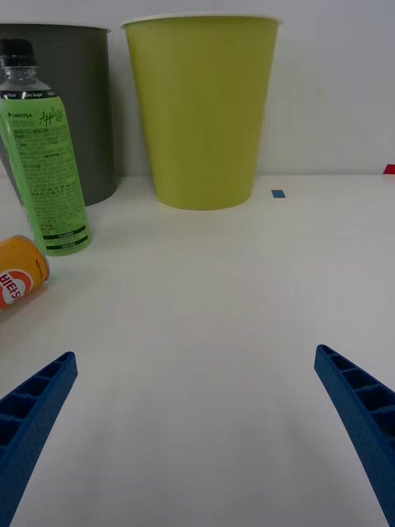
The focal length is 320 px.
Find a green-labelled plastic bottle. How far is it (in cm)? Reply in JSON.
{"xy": [45, 157], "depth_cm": 30.9}
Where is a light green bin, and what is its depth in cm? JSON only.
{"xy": [202, 108], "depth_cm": 39.7}
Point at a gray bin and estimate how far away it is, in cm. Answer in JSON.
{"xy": [82, 116], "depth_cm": 43.6}
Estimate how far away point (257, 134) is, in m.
0.461
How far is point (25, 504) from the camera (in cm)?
16.2
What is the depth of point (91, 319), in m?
0.278
